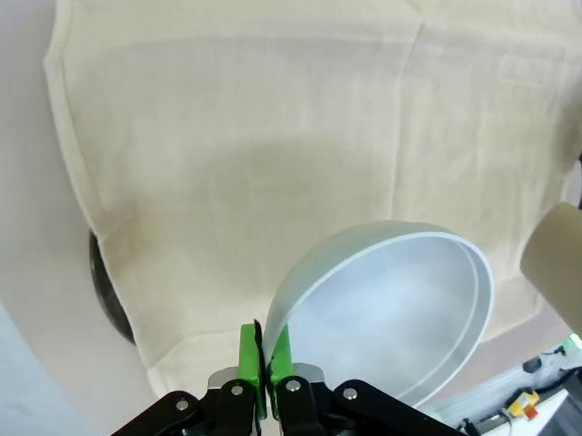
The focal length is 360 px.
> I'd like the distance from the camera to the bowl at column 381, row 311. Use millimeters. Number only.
171
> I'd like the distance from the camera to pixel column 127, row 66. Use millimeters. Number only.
167
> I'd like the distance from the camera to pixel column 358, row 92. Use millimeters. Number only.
213
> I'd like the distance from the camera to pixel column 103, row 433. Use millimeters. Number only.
316
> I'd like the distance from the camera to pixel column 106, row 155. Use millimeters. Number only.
184
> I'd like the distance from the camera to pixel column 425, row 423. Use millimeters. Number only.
85
